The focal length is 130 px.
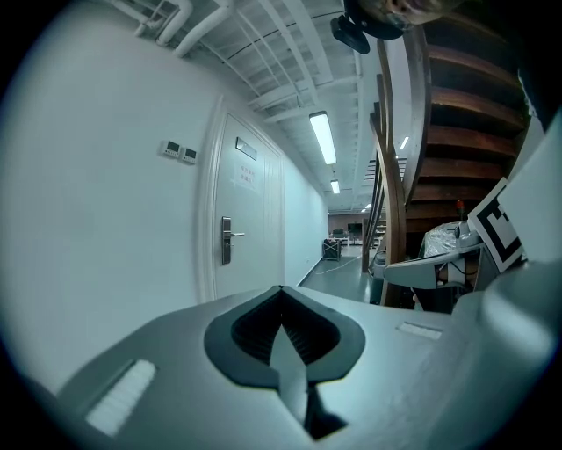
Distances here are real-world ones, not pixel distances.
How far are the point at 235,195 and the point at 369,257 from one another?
297.8 cm

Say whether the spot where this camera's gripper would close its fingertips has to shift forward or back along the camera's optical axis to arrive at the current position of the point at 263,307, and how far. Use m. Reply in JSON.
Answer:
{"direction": "back", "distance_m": 0.030}

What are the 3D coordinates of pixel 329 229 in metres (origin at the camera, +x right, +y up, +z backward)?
(1.846, -0.274, -4.852)

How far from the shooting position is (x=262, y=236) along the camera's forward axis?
125.7 centimetres

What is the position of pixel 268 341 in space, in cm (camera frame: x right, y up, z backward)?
(-1.0, -8.9, -8.0)

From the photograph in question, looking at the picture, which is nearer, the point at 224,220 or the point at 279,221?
the point at 224,220

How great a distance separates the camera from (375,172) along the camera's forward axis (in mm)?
1560

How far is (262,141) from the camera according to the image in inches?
50.56

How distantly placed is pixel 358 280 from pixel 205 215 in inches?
107.58

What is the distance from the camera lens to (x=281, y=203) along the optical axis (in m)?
1.613

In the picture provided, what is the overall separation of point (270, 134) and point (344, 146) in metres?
1.460

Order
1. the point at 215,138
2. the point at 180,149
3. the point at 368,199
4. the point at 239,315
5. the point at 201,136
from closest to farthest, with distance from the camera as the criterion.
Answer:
1. the point at 239,315
2. the point at 180,149
3. the point at 201,136
4. the point at 215,138
5. the point at 368,199

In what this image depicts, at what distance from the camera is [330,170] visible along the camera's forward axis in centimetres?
311.2

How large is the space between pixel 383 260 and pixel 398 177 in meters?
0.947

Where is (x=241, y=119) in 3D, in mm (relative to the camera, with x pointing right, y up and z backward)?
(-353, 917, -973)

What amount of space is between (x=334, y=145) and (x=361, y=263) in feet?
10.295

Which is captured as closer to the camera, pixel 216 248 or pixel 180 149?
pixel 180 149

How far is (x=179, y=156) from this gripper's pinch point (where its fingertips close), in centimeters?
82.0

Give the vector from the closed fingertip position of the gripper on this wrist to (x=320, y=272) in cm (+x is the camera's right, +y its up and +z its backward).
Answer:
(89.0, -108.6, -277.3)

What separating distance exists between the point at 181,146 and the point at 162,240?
505 millimetres

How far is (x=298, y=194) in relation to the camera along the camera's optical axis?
217.7cm

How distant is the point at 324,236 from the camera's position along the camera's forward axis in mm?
4389

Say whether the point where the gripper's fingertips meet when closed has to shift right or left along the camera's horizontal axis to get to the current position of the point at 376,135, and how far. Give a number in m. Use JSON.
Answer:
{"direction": "right", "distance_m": 0.999}

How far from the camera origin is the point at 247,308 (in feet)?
0.233

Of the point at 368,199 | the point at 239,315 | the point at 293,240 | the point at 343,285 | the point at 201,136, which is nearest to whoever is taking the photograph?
the point at 239,315

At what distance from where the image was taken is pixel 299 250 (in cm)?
219.2

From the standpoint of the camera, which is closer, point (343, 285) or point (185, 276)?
point (185, 276)
